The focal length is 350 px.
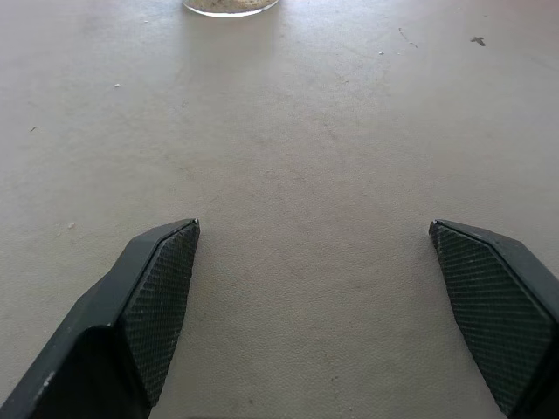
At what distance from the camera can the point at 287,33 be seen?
17.0 centimetres

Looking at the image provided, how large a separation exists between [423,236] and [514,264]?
1.49 inches

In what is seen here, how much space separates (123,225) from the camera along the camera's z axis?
0.106m

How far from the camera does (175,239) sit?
3.16 inches

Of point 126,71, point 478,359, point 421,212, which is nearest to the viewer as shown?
point 478,359

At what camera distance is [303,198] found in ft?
0.368

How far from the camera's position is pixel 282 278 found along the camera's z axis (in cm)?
9.6

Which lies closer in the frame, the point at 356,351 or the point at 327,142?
the point at 356,351

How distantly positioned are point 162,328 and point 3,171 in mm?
93

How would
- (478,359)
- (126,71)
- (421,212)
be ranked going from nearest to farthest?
(478,359), (421,212), (126,71)

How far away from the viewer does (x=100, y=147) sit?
12.5 cm

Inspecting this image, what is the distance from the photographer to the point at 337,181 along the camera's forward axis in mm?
117

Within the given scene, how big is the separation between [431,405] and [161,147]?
11.4 cm

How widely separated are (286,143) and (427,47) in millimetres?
97

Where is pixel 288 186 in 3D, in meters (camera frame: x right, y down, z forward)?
(0.003, -0.008, 0.115)

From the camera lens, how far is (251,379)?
0.082 metres

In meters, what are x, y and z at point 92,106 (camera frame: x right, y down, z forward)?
(-0.076, -0.042, 0.138)

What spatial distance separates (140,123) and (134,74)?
0.106ft

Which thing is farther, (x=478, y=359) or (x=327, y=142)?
(x=327, y=142)

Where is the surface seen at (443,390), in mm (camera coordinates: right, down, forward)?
(39, 43, 81)

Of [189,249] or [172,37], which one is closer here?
[189,249]

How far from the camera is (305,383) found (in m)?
0.081

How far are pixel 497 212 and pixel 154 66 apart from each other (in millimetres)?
149
